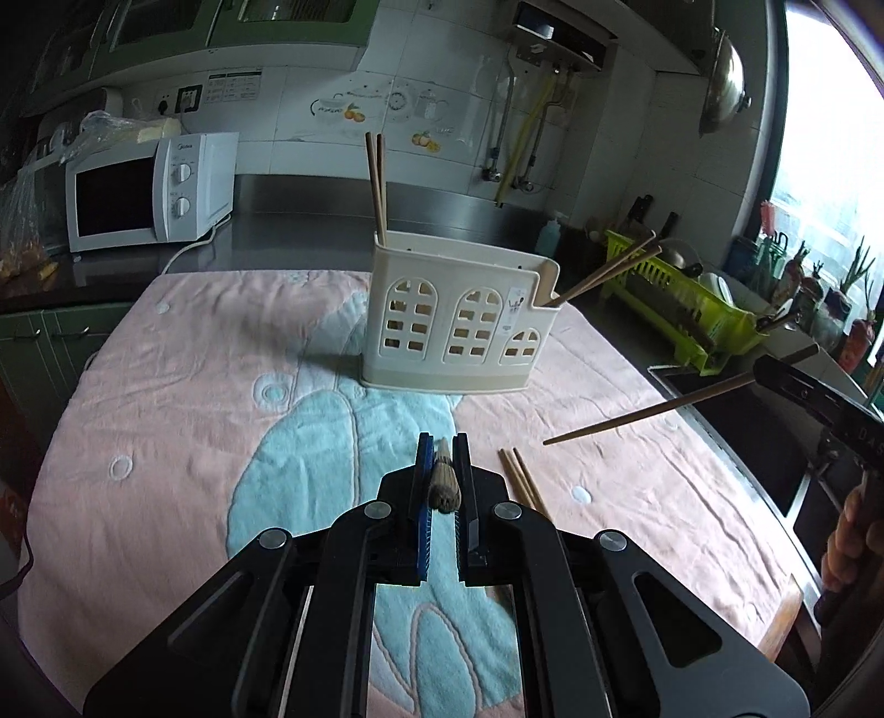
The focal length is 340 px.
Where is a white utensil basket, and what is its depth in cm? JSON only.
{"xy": [458, 320], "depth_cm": 30.8}
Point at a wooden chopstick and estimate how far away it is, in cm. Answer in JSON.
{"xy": [612, 265], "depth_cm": 28.8}
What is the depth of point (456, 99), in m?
0.856
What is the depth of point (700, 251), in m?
0.812
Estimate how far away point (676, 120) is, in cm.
76.5
